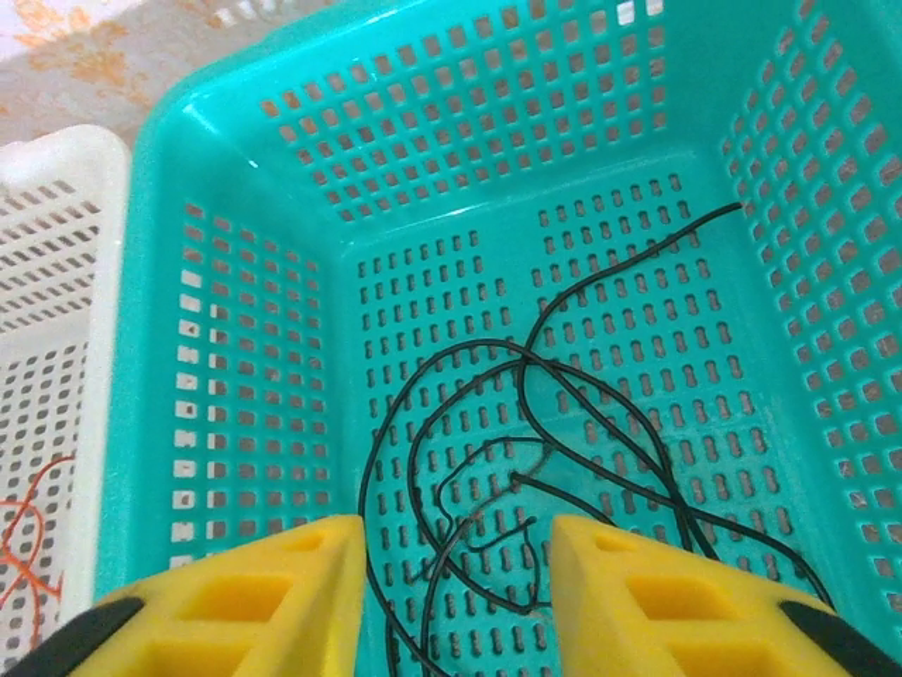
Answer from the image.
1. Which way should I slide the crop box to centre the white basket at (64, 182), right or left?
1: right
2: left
2
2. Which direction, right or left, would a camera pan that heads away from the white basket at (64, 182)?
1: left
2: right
2
